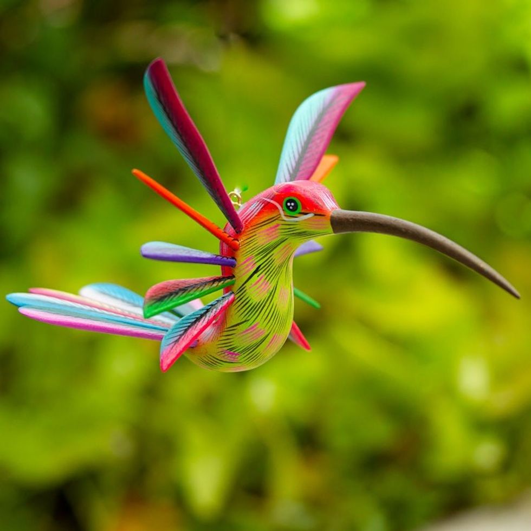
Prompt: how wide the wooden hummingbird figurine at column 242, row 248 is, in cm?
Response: 14.0 cm, roughly.

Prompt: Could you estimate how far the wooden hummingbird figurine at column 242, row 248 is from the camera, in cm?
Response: The camera is 38.1 cm from the wooden hummingbird figurine at column 242, row 248.

